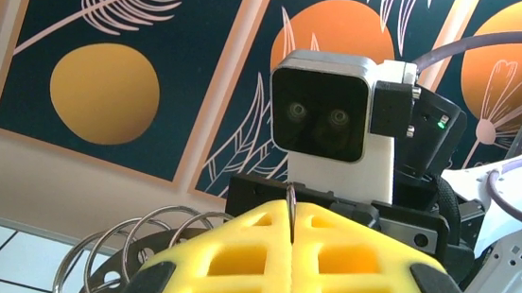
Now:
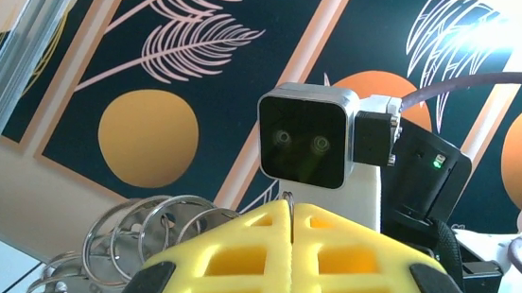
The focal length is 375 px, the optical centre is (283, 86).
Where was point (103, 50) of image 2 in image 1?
[36, 6]
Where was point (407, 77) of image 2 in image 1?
[366, 2]
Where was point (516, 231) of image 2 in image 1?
[475, 140]
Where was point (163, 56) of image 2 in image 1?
[106, 5]
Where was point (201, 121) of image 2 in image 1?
[160, 71]
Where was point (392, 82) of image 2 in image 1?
[352, 10]
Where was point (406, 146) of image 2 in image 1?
moved
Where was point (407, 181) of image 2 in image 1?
moved
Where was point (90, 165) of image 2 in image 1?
[48, 130]
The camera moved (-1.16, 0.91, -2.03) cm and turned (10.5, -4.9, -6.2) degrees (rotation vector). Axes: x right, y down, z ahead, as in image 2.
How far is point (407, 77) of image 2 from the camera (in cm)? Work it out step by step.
Match in image 1: (366, 2)
Lens distortion: small
With the camera's turn undone = (366, 2) rotated by (-10.5, 4.9, 6.2) degrees = (403, 82)
Shift in y = 82 − 77 = 5 px, too small to triangulate
Depth by eye ≈ 66.7 cm
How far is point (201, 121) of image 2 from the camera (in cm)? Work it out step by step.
Match in image 1: (160, 71)
Lens distortion: small
With the camera's turn undone = (160, 71) rotated by (-10.5, 4.9, 6.2) degrees = (193, 128)
Shift in x = 193 − 201 = -8 px, too small to triangulate
Depth by eye ≈ 66.3 cm
